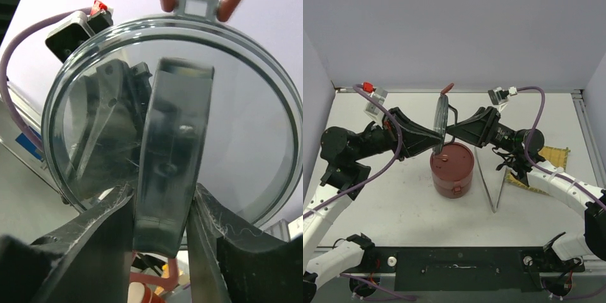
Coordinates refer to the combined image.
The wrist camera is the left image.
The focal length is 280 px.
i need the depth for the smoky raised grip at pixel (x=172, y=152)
10.9 cm
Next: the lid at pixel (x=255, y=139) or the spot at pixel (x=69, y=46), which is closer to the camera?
the lid at pixel (x=255, y=139)
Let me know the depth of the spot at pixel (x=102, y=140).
15.6 cm
